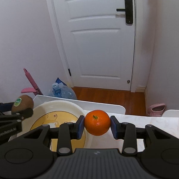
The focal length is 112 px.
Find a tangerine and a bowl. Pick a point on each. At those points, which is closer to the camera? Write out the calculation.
Tangerine: pixel (97, 122), depth: about 12.4 cm
Bowl: pixel (59, 105), depth: about 30.5 cm
Compare the depths: 12.4 < 30.5
Closer: tangerine
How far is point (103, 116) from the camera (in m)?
0.131
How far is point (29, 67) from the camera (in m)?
0.803
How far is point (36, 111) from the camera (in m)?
0.288
